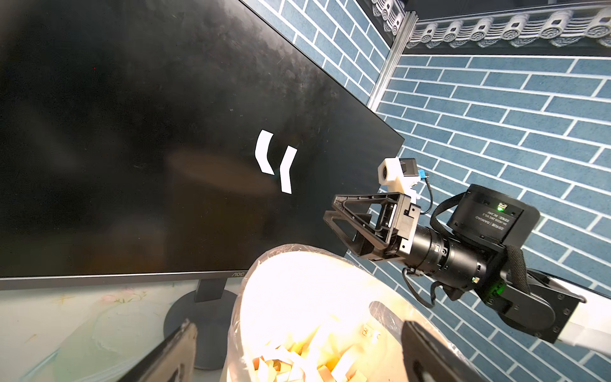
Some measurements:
Comparing how far the spot at [350, 359] and the spot at [510, 114] are from the camera, the farther is the spot at [510, 114].
The segment joining the spot at [510, 114] and the spot at [95, 212] has a length of 879 mm.
With the spot at [95, 212] set to zero depth, the spot at [199, 235] sits at 82 mm.
The spot at [221, 18] has a depth from the camera of 228 mm.
Between the spot at [324, 112] and the spot at [399, 140], the one more in the foreground is the spot at [324, 112].
Taking depth into account, the spot at [221, 18] and the spot at [399, 140] are 412 mm apart.
The segment joining the spot at [350, 359] and the spot at [199, 235] has a length of 304 mm.
